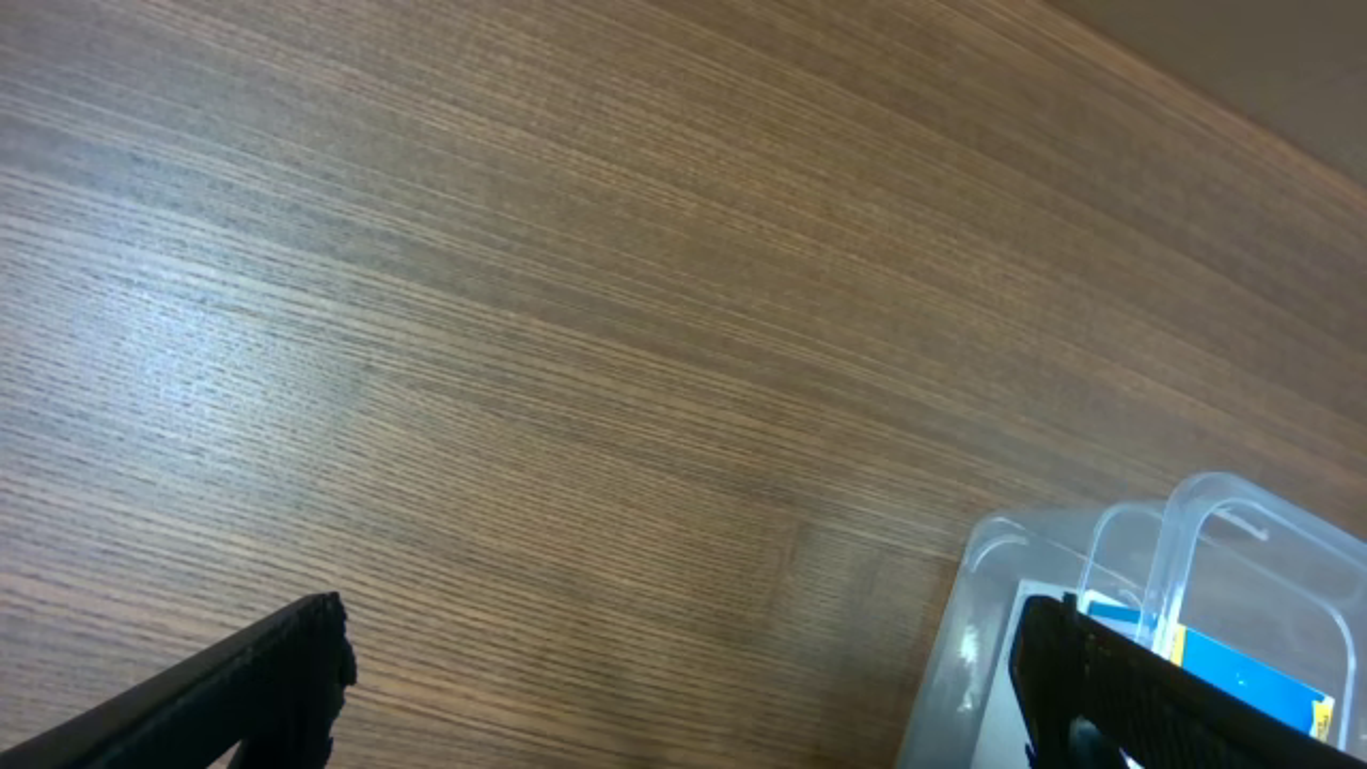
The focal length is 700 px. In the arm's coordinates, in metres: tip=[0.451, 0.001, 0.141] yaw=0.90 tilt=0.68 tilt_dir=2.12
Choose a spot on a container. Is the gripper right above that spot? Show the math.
Container: at (1227, 565)
Spot straight below the gripper: (562, 557)
Offset right in the picture ≈ 0.207 m
Offset up in the picture ≈ 0.000 m
Picture right, in the arm's axes = (cos(yaw), sin(yaw)) = (cos(0.90), sin(0.90)) = (0.622, 0.783)
Picture up, in the arm's axes = (-sin(yaw), cos(yaw)) = (-0.783, 0.622)
Move = offset right * picture right + offset up * picture up = 0.207 * (0.622, 0.783) + 0.000 * (-0.783, 0.622) = (0.129, 0.162) m
New position = tip + move = (0.451, 0.001) + (0.129, 0.162) = (0.580, 0.163) m
Distance to move = sqrt(0.129^2 + 0.162^2) = 0.207 m
Lined up (within 0.02 m)? 0.207 >= 0.02, so no
